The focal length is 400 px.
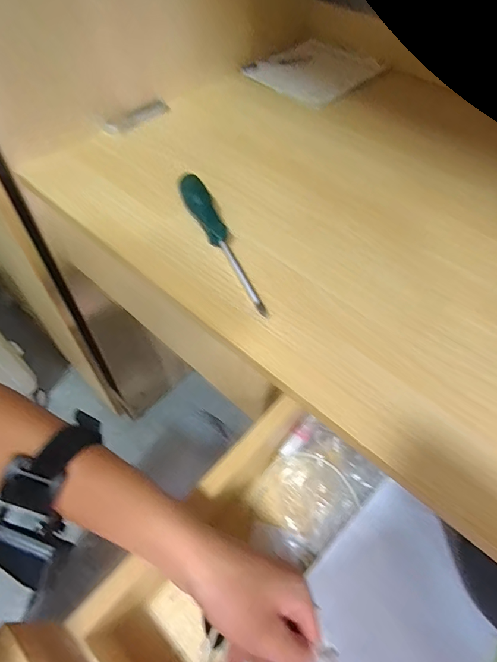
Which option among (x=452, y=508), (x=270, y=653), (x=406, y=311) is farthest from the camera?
(x=406, y=311)

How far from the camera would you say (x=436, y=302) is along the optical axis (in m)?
0.376

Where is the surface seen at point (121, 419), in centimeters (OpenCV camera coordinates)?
(-35.1, 24.4, 110.9)

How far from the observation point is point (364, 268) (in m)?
0.399

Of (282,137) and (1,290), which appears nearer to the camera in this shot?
(282,137)

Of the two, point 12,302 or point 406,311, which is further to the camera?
point 12,302

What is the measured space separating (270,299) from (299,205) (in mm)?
152

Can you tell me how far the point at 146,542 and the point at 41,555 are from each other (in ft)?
0.238

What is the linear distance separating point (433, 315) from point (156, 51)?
0.520m

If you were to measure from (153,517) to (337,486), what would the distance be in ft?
0.660

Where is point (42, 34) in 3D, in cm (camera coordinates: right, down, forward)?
(-22.4, -32.4, 43.8)

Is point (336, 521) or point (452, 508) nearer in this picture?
point (452, 508)

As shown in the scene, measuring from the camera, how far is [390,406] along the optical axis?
0.319 meters

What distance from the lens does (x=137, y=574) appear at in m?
0.305

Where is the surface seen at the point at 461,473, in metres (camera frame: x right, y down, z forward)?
(0.153, 0.103, 0.289)

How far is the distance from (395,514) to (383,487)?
0.025 m

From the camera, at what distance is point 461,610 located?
339 millimetres

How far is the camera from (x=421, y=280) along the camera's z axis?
39.5 cm

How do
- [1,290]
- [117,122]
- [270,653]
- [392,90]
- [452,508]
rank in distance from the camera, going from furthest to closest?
[1,290] → [392,90] → [117,122] → [452,508] → [270,653]

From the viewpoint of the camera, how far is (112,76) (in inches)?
21.32

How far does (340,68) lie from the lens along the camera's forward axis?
64.4cm

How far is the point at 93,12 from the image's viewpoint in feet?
1.540
